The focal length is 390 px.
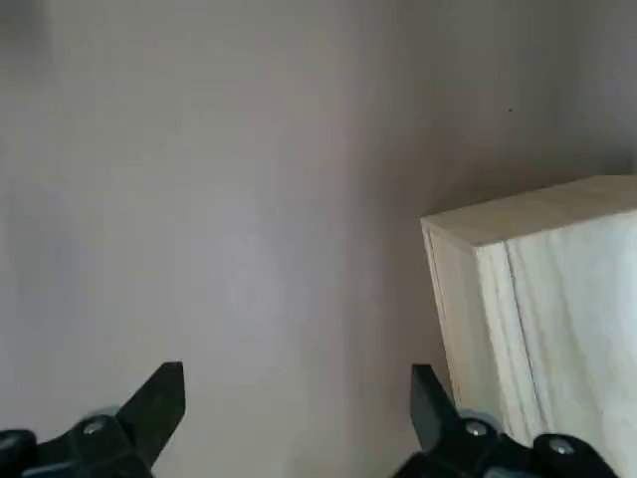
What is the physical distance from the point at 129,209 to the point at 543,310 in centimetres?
53.4

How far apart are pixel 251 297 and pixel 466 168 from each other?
0.360 metres

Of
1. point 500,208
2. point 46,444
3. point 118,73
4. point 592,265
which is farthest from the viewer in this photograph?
point 118,73

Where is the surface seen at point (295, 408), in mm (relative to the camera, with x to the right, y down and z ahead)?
(-40, 260, 609)

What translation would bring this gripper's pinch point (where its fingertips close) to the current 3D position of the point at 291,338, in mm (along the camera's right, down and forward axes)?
(-36, 92, 432)

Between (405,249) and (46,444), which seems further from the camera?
(405,249)

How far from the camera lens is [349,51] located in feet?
1.678

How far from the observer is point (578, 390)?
1.207 ft

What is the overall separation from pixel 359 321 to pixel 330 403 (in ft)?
0.474

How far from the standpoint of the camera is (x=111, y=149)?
54.0cm

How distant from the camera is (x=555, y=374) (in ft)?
1.200

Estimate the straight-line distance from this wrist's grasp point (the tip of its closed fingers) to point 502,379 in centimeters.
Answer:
29.0

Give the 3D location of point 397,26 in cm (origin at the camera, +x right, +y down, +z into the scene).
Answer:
(10.2, -28.7, 50.5)

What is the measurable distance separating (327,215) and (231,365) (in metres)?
0.277

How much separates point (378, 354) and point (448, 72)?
41.4 centimetres

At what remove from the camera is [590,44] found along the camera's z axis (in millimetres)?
506

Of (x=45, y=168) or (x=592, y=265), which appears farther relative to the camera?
(x=45, y=168)

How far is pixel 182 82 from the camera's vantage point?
0.522 meters

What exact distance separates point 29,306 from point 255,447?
0.415 metres

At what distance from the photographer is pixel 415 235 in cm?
55.7

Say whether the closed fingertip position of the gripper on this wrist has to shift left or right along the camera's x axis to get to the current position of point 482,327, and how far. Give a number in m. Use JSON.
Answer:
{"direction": "right", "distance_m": 0.168}

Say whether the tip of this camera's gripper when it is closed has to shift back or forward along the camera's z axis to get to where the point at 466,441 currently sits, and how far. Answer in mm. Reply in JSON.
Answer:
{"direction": "back", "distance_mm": 64}

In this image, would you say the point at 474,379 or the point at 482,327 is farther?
the point at 474,379

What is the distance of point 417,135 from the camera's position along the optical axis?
531mm

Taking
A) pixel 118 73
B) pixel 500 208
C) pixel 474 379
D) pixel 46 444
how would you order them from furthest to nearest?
pixel 118 73, pixel 500 208, pixel 474 379, pixel 46 444

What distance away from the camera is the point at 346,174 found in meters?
0.542

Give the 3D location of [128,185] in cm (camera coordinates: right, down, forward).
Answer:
(-27.3, -8.4, 54.9)
